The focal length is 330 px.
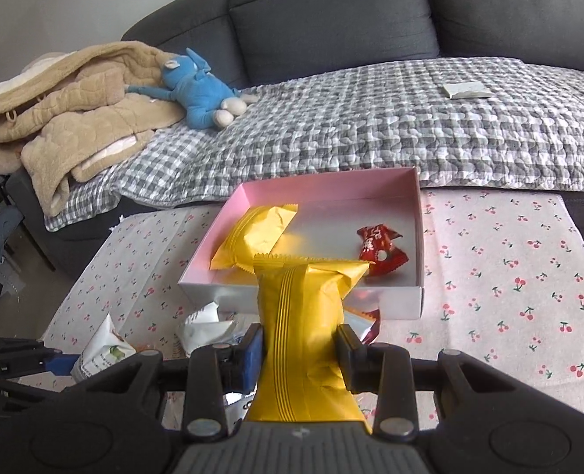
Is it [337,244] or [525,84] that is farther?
[525,84]

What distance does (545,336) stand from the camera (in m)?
0.218

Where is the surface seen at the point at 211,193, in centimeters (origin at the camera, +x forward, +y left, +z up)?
(53.6, 13.5, 7.4)

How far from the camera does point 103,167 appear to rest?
0.739 meters

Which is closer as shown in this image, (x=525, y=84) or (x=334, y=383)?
(x=334, y=383)

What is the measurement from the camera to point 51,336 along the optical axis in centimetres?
42.0

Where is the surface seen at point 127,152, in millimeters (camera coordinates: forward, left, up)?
(759, 428, 226)

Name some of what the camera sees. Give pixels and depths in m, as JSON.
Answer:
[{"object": "red candy", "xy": [379, 250], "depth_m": 0.321}, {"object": "yellow packet", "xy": [254, 235], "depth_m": 0.378}, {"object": "pink-lined white box", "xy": [325, 242], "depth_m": 0.398}]

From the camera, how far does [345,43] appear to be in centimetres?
76.5

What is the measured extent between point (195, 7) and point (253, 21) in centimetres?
27.3

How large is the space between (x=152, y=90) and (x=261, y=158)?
0.618 m

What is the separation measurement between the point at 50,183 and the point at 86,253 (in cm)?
27.4

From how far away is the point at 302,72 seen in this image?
2.744ft

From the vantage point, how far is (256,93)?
847 millimetres

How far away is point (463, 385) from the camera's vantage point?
6.5 centimetres

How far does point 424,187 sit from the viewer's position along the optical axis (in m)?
0.409

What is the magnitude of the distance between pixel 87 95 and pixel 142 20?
1.671 ft

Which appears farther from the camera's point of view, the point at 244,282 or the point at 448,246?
the point at 244,282
